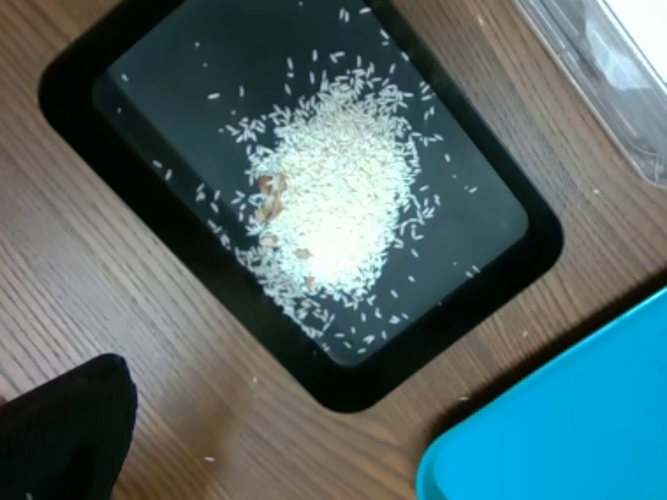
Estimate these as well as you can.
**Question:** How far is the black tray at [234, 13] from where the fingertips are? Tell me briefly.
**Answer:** Distance from the claw tips to the black tray at [234, 13] is estimated at 30.1 centimeters.

